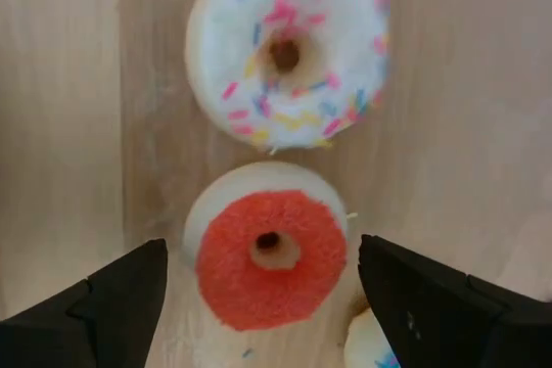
1. If the camera image were flipped horizontally, on which side of the light blue donut located at (372,342) would the whitish-pink donut located at (286,70) appear, right or left?
right
2. When swapping the whitish-pink donut located at (286,70) and the light blue donut located at (372,342), which object travels toward the left of the frame: the whitish-pink donut located at (286,70) or the light blue donut located at (372,342)?
the light blue donut
